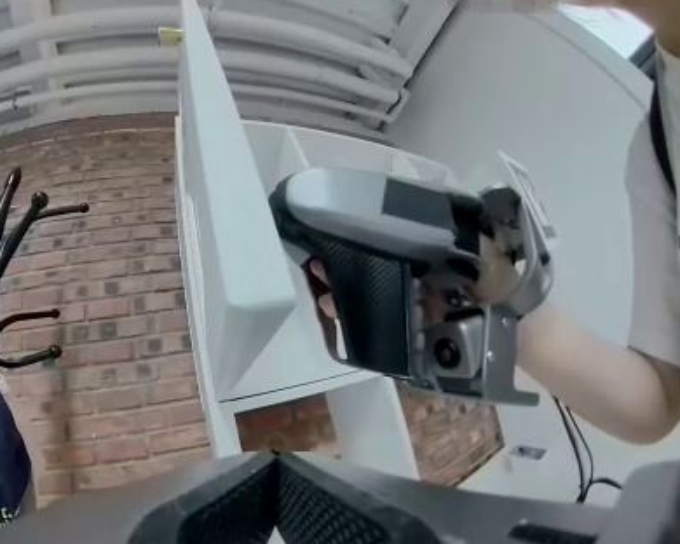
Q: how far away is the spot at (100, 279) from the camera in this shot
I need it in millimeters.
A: ~524 millimeters
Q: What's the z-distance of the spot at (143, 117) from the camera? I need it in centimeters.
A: ~94.1 centimeters
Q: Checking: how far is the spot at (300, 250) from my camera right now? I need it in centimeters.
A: ~13.5 centimeters
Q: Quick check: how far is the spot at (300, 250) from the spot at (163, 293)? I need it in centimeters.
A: ~64.2 centimeters
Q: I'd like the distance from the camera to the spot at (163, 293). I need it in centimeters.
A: ~59.5 centimeters
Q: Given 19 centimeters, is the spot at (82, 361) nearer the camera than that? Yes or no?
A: no
